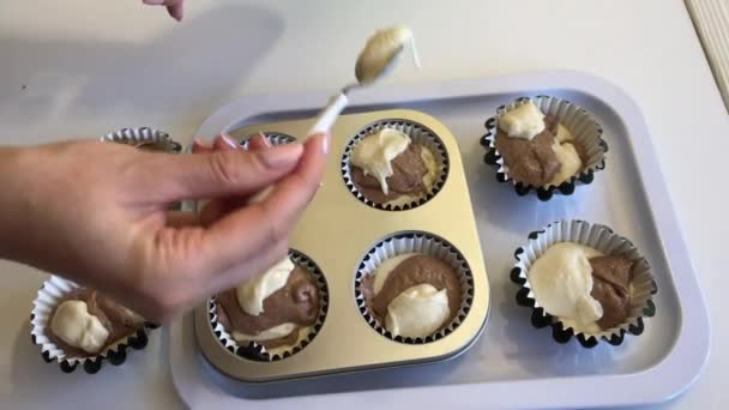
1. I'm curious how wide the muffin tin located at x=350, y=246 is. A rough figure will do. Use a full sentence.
The true width of the muffin tin located at x=350, y=246 is 7 inches.
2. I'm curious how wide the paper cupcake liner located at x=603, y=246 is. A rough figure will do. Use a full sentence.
The true width of the paper cupcake liner located at x=603, y=246 is 3 inches.
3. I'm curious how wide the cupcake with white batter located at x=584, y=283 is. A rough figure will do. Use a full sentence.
The true width of the cupcake with white batter located at x=584, y=283 is 3 inches.
